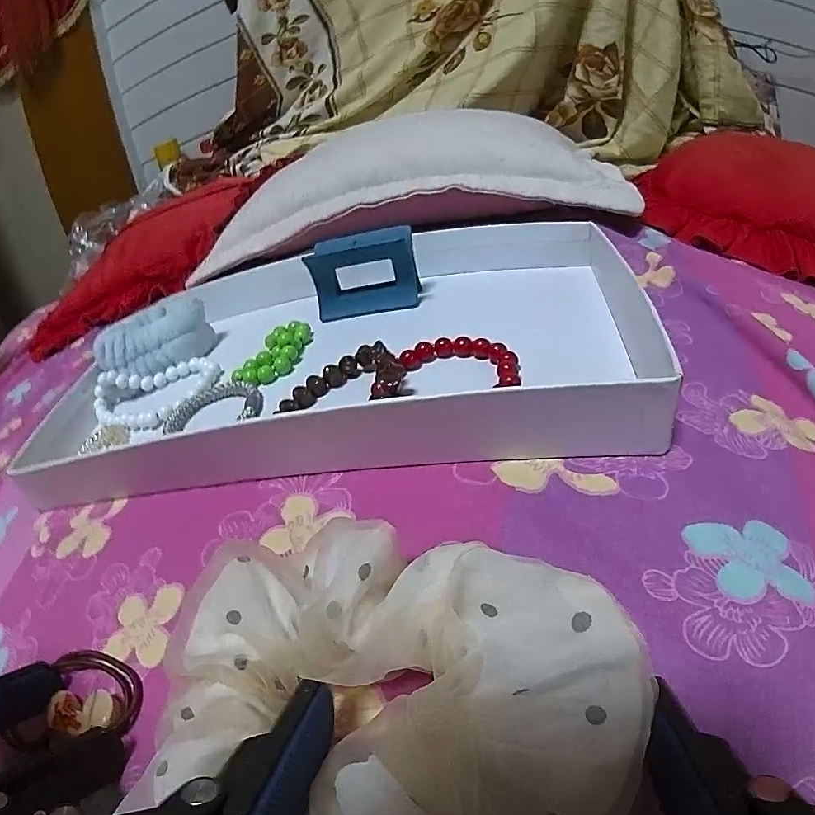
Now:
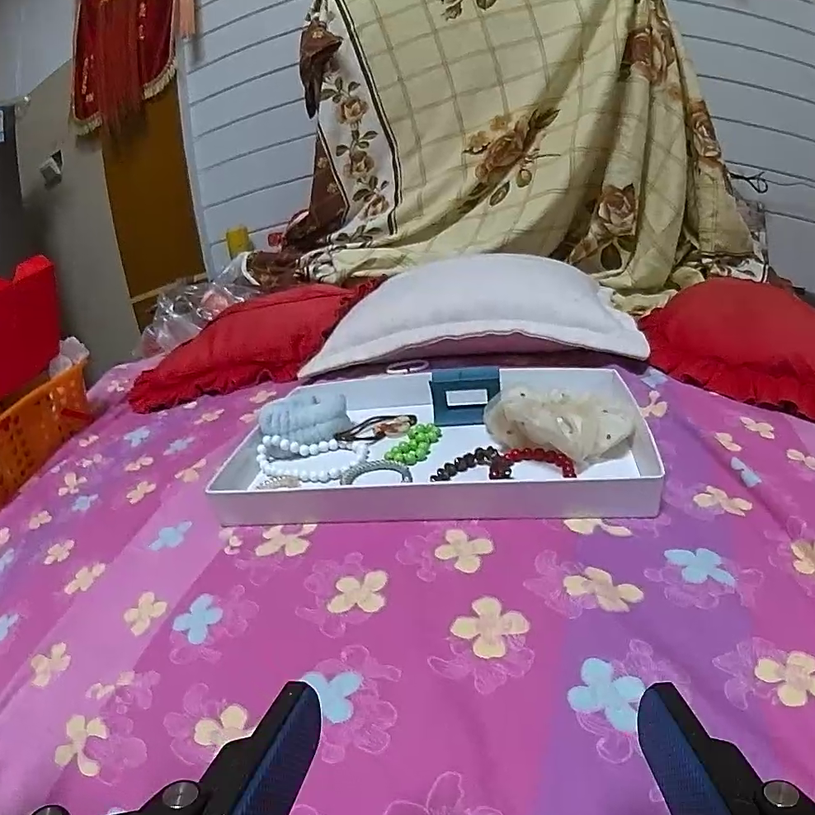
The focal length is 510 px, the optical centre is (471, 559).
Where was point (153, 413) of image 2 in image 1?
[45, 360]
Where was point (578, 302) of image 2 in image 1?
[537, 147]
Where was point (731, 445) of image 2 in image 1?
[778, 331]
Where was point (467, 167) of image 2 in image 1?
[414, 36]
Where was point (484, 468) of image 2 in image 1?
[368, 381]
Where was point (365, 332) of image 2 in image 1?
[262, 216]
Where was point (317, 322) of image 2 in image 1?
[215, 217]
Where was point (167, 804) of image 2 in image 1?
on the gripper
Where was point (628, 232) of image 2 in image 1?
[614, 96]
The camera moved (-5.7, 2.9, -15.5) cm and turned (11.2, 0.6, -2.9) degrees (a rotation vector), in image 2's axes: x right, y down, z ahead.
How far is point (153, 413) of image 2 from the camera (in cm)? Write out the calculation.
Same point in image 1: (45, 360)
Lens distortion: too large to triangulate
Estimated depth: about 62.8 cm
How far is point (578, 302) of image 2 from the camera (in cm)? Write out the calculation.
Same point in image 1: (537, 147)
Lens distortion: too large to triangulate
Estimated depth: about 54.9 cm
